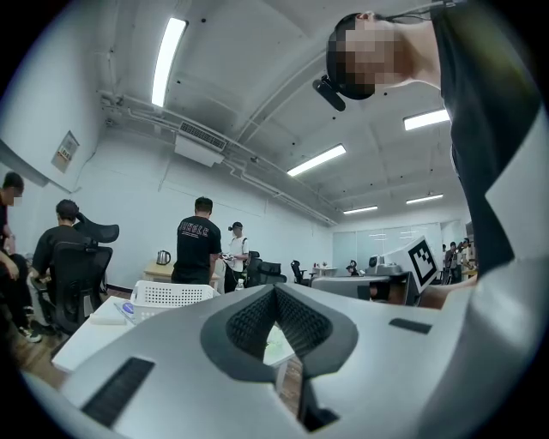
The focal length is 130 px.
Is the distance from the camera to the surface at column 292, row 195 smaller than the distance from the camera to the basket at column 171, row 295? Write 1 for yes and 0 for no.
0
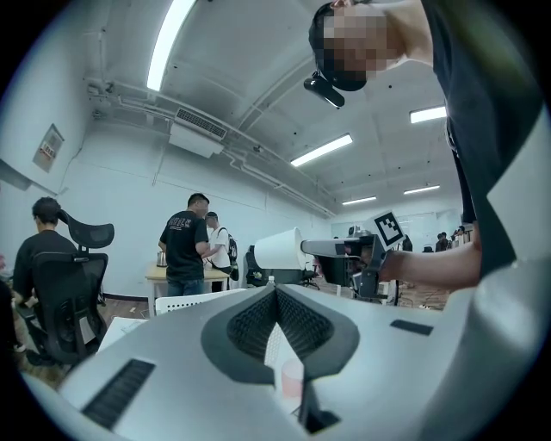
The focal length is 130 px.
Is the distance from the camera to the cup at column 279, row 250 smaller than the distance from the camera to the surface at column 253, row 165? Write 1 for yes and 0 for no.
1
